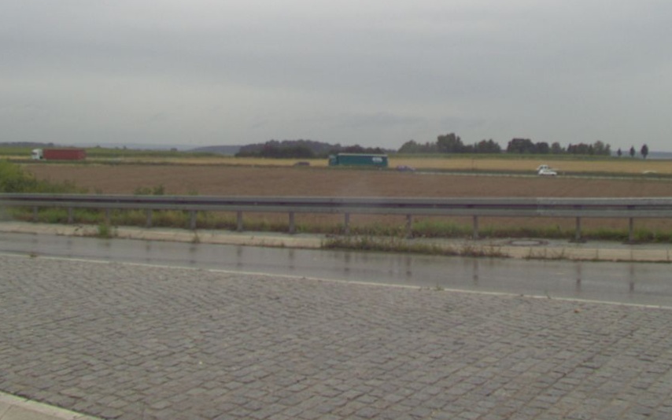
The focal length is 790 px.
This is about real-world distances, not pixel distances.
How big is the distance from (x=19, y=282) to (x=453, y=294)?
7.52 m

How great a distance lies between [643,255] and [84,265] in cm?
797

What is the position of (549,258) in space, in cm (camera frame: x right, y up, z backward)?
(333, -72, -1222)

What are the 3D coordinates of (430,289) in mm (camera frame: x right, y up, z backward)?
(1672, -1346, -13968)

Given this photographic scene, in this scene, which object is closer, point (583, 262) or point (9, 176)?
point (583, 262)

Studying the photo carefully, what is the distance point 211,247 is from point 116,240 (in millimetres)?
2876

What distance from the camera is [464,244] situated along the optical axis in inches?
518

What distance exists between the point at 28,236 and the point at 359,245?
848 centimetres

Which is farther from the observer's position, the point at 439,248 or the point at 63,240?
the point at 63,240

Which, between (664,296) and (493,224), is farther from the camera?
(493,224)

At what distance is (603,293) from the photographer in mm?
12482

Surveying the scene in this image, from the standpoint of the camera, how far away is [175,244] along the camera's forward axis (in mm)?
15803

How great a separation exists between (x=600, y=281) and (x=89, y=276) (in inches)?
315

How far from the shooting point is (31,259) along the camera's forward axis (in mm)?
10606

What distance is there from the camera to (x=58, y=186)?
29.3 meters

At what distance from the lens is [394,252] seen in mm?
13428

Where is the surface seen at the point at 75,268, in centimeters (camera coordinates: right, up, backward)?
(-311, -67, -954)

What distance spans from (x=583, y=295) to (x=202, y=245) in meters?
7.14

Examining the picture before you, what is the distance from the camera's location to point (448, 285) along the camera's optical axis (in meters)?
13.8

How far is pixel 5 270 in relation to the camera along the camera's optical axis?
9350 millimetres

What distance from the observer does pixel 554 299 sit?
12907mm

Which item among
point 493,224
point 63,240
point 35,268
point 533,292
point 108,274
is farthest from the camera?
point 63,240

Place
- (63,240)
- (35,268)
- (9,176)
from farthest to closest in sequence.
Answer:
(9,176)
(63,240)
(35,268)
